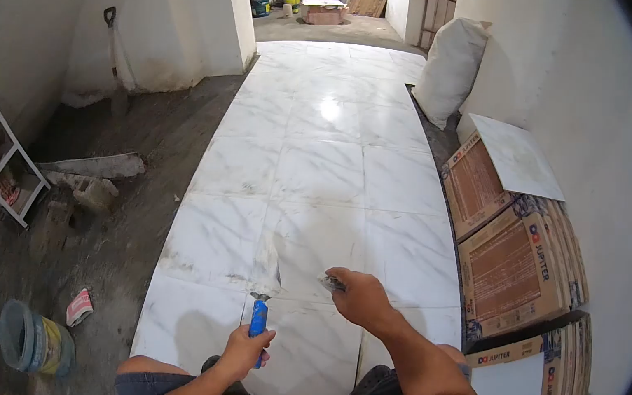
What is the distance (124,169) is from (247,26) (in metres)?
1.41

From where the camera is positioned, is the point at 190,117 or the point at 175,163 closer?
the point at 175,163

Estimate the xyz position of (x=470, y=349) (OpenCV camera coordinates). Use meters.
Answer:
(0.594, 0.543, 0.685)

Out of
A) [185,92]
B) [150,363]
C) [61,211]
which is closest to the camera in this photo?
[150,363]

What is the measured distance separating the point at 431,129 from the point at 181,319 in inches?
63.43

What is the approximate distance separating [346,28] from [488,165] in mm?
2521

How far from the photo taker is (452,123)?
58.76 inches

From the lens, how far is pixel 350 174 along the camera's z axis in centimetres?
114.0

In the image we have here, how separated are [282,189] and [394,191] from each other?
0.49 metres

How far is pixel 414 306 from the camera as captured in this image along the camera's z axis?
31.88 inches

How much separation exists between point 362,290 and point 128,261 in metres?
1.00

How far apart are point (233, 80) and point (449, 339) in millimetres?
1984

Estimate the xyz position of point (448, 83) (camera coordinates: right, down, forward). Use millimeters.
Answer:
(816, -680, 1280)

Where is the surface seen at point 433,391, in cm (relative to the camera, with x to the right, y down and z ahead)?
(18.1, 27.3, 25.8)

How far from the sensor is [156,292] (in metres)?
0.77

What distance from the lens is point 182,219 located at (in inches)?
38.20

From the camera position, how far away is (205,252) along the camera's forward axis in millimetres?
883

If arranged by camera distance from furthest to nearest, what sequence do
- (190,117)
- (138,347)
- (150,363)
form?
(190,117), (138,347), (150,363)

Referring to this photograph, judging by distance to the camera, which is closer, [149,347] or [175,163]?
[149,347]

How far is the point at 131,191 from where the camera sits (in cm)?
105.3

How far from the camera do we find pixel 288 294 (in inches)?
32.37

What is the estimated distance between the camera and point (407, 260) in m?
0.91

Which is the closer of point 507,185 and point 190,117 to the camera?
point 507,185
